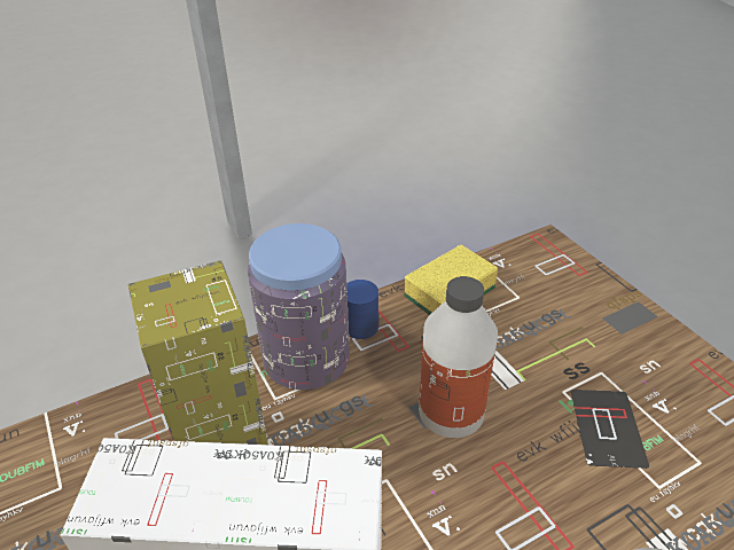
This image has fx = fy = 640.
(1) distance the bottle at (457, 361) and pixel (141, 424)
(Unit: cm) Answer in JSON.
Solution: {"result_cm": 30.7}
(2) From where this photo was taken, how far away is the bottle at (457, 361), in cm? Answer in JSON.
Solution: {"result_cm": 52.7}
(3) Please report the distance between the lens and the cylinder at (362, 308). (Unit: cm) Answer in JSON.
Solution: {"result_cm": 66.3}
(4) Depth reading at the sponge at (440, 270), in cm? Answer in JSON.
Solution: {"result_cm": 72.8}
(5) is the card at (608, 429) more distant from the lens than pixel (725, 338)
Answer in JSON.
Solution: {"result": false}
(6) Distance of pixel (73, 327) from the lens, in cm? Answer in JSON.
Solution: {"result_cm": 166.1}
